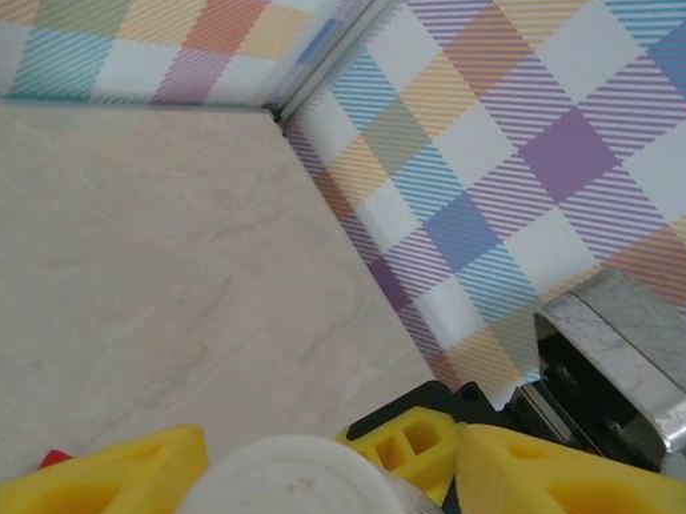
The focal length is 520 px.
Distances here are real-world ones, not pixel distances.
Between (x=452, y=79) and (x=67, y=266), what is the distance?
0.540 meters

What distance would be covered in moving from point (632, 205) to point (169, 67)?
23.12 inches

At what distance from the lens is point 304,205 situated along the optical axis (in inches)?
29.61

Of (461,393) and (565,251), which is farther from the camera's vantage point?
(565,251)

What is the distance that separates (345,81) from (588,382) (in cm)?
75.5

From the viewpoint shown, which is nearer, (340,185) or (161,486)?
(161,486)

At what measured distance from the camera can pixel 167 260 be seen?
544mm

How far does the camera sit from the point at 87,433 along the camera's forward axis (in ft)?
1.324

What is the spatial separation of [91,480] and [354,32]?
782 millimetres

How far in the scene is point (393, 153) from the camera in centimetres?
79.7

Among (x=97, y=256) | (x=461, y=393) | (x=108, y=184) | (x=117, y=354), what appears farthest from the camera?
(x=108, y=184)

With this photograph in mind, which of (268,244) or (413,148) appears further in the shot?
(413,148)

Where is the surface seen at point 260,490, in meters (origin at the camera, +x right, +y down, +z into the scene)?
(-0.011, 0.031, 0.069)

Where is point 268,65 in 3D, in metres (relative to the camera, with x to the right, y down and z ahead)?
(-0.109, -0.280, 0.760)

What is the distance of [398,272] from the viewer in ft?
2.720

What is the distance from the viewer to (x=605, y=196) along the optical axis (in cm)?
64.1

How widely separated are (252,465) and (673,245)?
668 millimetres

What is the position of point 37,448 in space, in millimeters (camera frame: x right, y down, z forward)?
(-225, 141, 377)

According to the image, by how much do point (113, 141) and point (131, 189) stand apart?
6.7cm

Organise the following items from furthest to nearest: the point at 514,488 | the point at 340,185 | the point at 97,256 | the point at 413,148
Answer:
the point at 340,185 > the point at 413,148 > the point at 97,256 > the point at 514,488

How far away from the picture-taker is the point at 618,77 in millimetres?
609

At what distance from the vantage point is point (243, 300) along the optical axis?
22.95 inches

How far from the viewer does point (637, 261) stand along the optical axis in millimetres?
633
